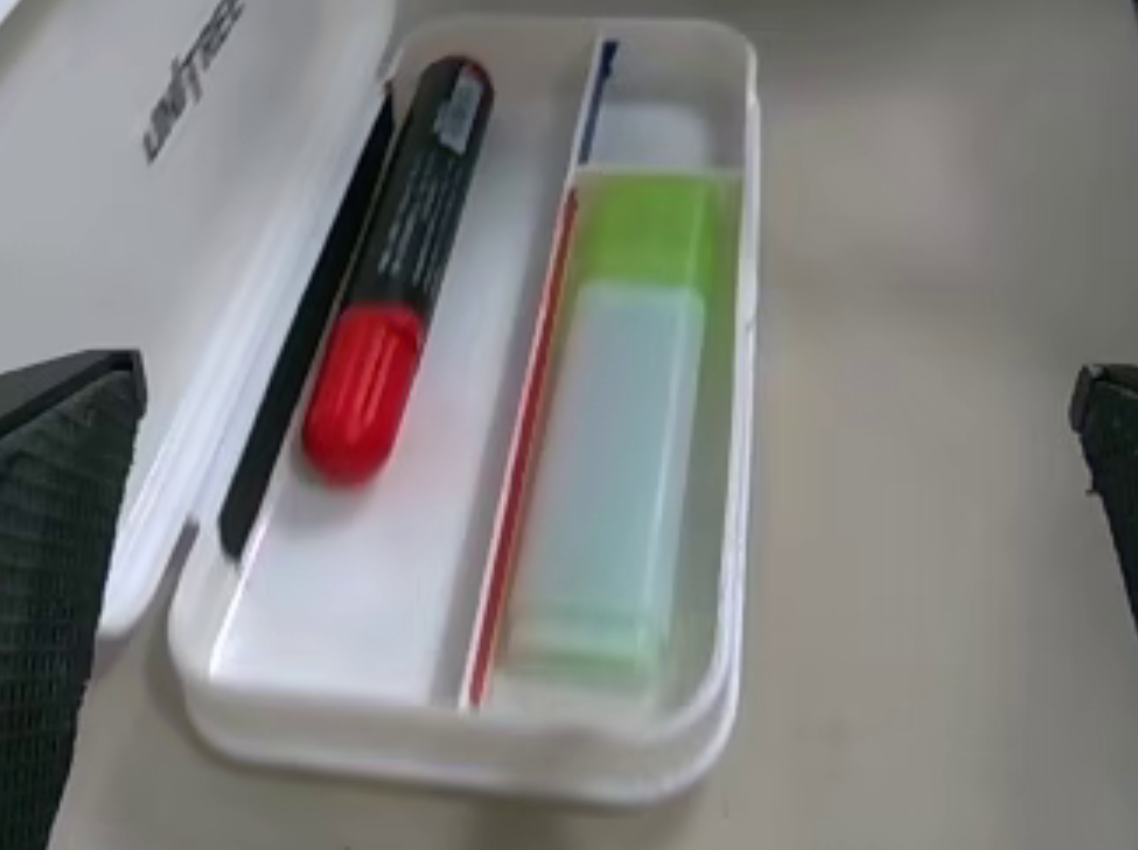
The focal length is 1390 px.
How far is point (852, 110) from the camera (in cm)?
33.2
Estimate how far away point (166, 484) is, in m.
0.225
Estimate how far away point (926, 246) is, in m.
0.298
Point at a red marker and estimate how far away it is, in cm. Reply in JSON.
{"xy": [376, 341], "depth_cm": 25.8}
